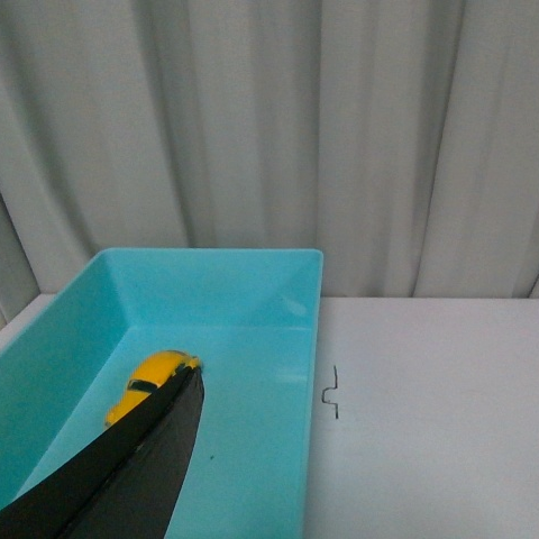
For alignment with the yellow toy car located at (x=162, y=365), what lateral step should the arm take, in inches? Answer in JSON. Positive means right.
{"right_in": -6.5}

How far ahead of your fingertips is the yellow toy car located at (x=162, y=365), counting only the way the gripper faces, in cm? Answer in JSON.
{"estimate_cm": 23.3}

